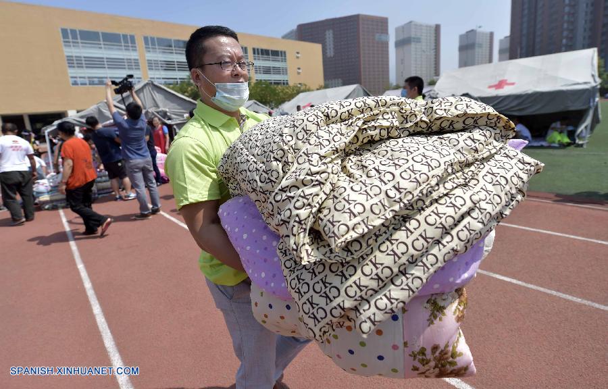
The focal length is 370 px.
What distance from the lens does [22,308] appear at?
13.1 feet

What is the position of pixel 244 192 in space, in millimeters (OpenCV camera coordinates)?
(-205, -8, 1269)

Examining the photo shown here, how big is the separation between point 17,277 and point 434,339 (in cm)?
577

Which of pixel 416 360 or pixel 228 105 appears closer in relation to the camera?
pixel 416 360

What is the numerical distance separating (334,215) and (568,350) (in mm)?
2788

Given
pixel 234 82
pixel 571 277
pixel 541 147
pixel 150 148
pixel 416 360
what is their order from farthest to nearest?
pixel 541 147
pixel 150 148
pixel 571 277
pixel 234 82
pixel 416 360

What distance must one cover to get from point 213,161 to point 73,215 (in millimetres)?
8162

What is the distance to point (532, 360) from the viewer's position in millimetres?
2604

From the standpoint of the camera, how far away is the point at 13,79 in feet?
121

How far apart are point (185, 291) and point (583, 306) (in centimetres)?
388

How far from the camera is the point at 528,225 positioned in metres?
5.43

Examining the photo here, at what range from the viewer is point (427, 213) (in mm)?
981

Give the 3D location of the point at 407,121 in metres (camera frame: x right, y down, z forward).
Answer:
(0.32, -0.23, 1.15)

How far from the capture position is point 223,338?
3178 millimetres

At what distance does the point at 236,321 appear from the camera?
1.75 meters

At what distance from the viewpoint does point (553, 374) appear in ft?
8.10

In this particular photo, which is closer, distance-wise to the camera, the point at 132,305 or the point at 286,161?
the point at 286,161

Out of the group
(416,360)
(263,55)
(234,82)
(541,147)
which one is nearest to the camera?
(416,360)

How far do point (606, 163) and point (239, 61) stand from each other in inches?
458

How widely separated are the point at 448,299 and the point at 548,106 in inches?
570

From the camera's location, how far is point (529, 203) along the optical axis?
6621mm

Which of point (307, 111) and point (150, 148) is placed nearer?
point (307, 111)

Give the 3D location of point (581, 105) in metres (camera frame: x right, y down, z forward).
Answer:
(9.23, -2.98, 12.16)
